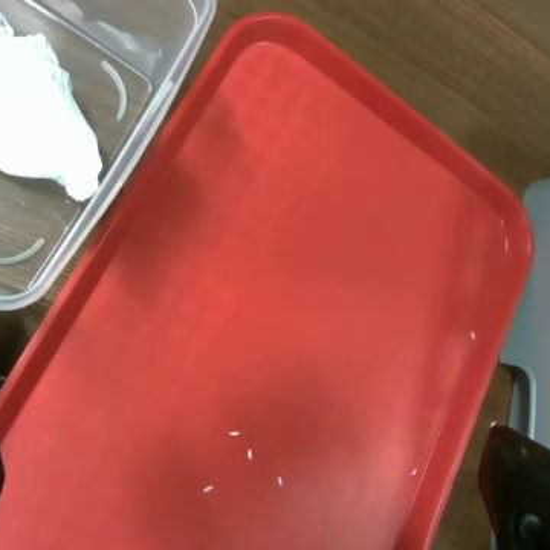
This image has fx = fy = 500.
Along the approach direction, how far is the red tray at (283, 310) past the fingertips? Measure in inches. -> It's 8.8 in.
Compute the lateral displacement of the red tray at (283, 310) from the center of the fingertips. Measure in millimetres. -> 26 mm to the right.
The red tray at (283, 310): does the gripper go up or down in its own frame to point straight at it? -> You'd move down.
